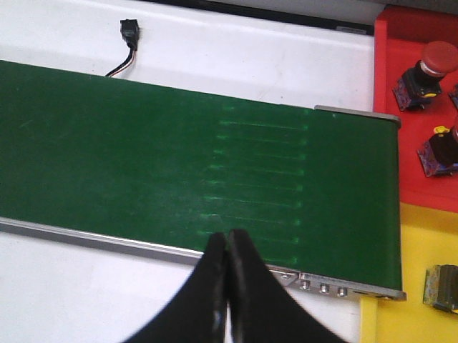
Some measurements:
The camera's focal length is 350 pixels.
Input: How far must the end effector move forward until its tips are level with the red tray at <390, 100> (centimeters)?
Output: 31.2 centimeters more.
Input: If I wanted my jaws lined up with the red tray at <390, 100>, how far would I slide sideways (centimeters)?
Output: Roughly 18.3 centimeters to the right.
